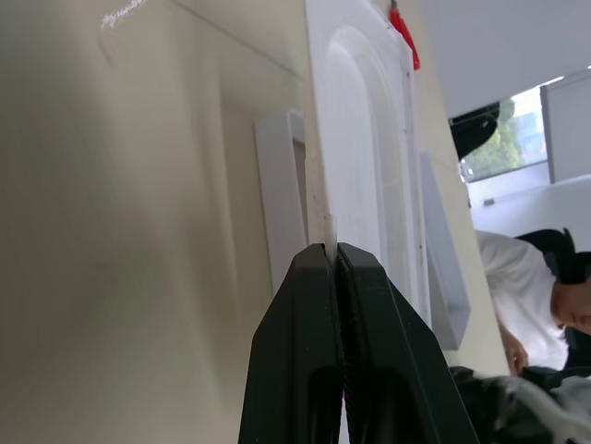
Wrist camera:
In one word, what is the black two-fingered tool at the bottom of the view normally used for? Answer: Gripping
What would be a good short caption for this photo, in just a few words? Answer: Robot gripper at a white tray's edge
What depth does the camera see the spot at pixel column 63, row 16 at? Answer: 0.123 meters
Are the camera and the seated person seen at column 526, row 306 separated by more than 0.4 meters? Answer: yes
From this vantage point, how far off is the spot at pixel column 401, row 223? Answer: 0.179 meters
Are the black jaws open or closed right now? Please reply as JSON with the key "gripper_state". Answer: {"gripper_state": "closed"}
